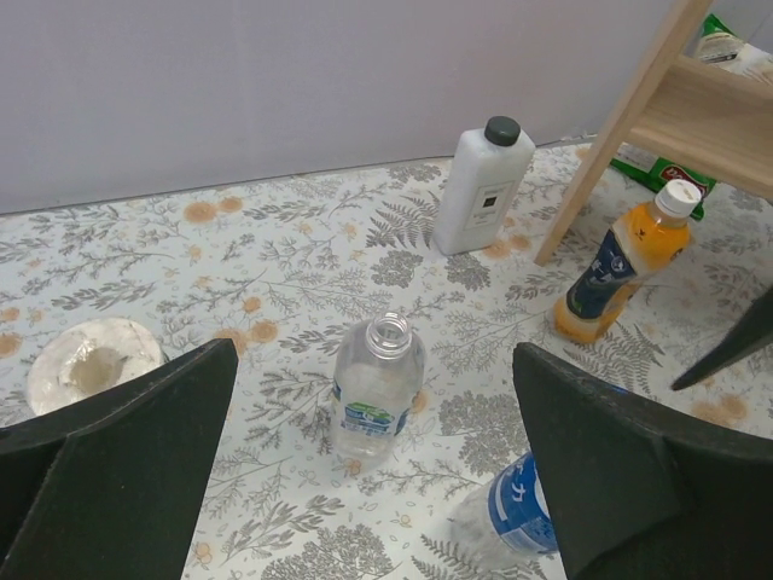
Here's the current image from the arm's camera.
Tip to tip, the orange bottle measures about 208 millimetres.
The whitish cap @ [678, 198] has a width of 30 millimetres.
The estimated width of the orange bottle is 53 millimetres.
